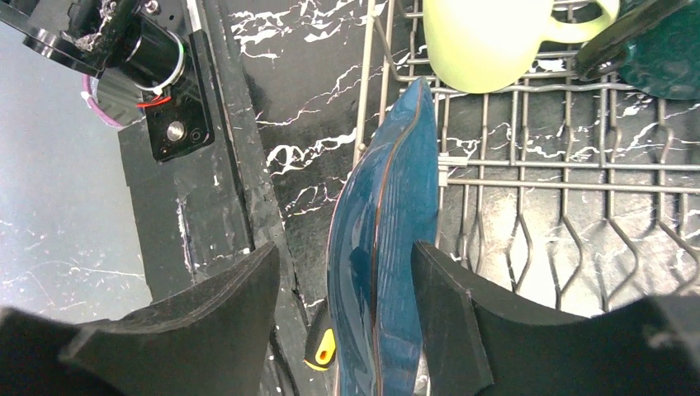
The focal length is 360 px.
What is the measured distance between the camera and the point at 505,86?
0.267 meters

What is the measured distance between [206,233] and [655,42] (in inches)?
14.24

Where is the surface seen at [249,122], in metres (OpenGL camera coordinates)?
(-0.096, 0.076, -0.341)

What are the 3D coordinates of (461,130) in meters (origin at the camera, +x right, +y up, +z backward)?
(0.088, 0.056, -0.283)

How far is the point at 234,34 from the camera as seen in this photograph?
0.358m

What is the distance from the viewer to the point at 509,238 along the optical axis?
264 mm

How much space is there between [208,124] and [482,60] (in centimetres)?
25.5

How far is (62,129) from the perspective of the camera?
1.348 feet

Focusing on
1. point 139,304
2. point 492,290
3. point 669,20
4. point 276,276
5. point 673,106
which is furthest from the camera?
point 139,304

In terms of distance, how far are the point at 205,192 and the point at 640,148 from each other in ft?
1.178

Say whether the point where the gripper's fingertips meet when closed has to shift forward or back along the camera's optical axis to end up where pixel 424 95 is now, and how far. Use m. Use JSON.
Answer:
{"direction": "forward", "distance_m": 0.047}

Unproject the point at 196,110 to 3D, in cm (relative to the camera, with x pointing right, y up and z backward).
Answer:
(-15.3, 9.0, -35.5)

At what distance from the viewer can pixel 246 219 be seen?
333mm

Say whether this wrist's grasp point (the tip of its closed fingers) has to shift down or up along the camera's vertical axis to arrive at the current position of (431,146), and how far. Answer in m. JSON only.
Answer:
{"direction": "up", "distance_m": 0.047}

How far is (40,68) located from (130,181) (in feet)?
0.712

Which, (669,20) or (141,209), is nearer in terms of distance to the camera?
(669,20)

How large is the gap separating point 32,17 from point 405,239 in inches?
11.55

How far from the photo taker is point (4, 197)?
425 millimetres

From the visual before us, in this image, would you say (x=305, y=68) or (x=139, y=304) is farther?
(x=139, y=304)

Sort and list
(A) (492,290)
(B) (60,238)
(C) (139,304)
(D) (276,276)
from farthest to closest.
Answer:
1. (B) (60,238)
2. (C) (139,304)
3. (D) (276,276)
4. (A) (492,290)

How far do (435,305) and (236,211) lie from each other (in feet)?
0.870

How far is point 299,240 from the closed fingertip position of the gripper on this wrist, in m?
0.168

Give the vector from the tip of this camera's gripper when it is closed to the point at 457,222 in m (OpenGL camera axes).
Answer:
(0.091, 0.002, -0.127)

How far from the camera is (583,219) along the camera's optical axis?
25.2 centimetres

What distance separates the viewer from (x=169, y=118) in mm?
364

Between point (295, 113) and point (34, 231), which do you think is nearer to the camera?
point (295, 113)

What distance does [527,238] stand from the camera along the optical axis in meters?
0.260
